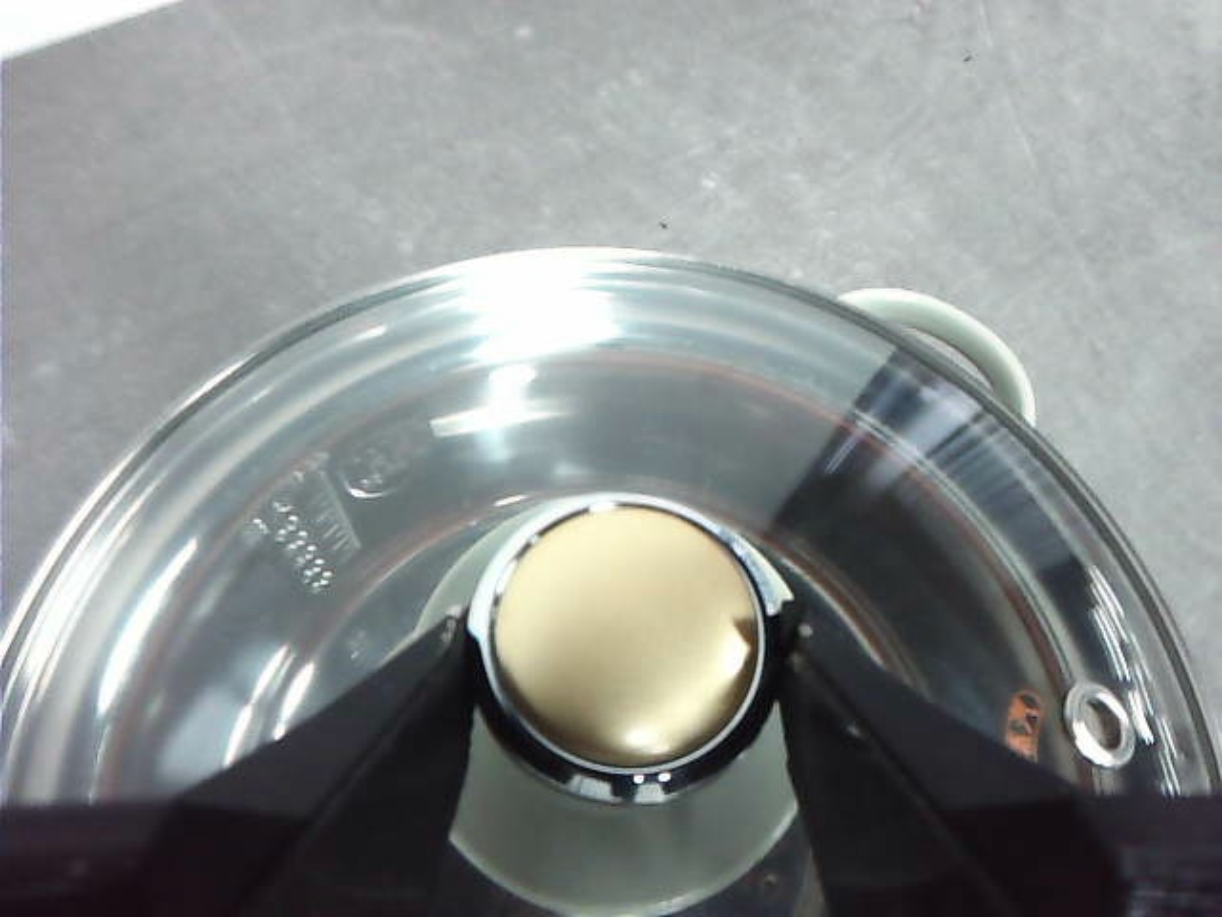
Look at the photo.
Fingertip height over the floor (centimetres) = 19.3
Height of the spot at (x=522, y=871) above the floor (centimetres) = 17.7
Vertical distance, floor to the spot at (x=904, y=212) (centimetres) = 0.0
